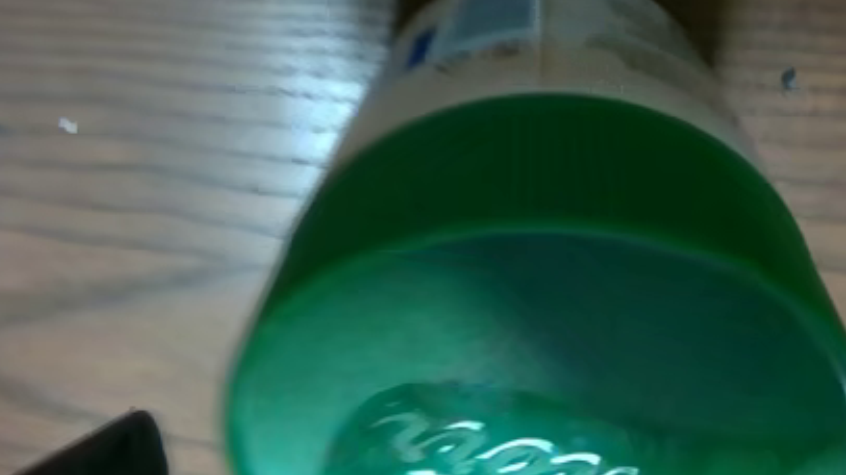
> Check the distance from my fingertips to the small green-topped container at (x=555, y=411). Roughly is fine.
~4 centimeters.
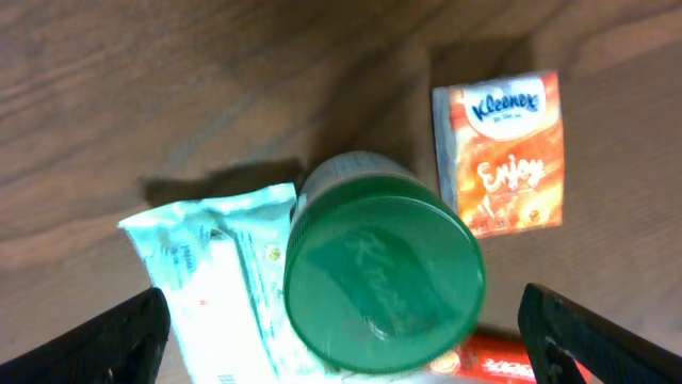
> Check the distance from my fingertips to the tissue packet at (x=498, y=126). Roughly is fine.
~11 centimeters.
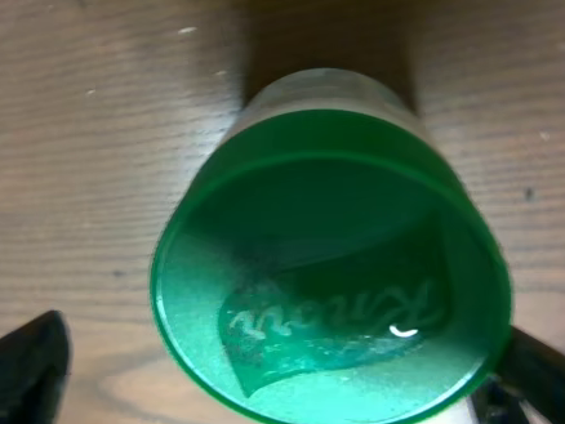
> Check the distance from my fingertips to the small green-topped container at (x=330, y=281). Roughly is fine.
~3 centimeters.
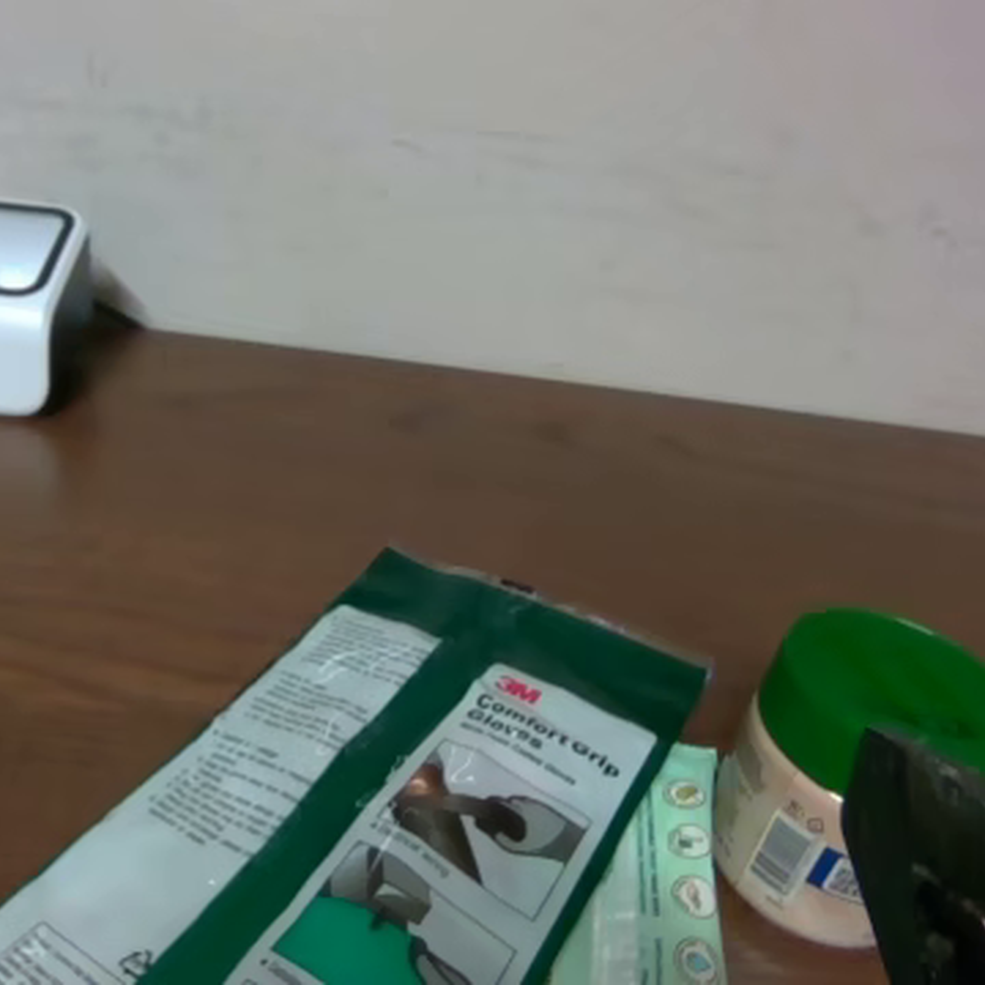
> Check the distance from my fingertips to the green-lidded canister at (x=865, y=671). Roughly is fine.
~21 centimeters.
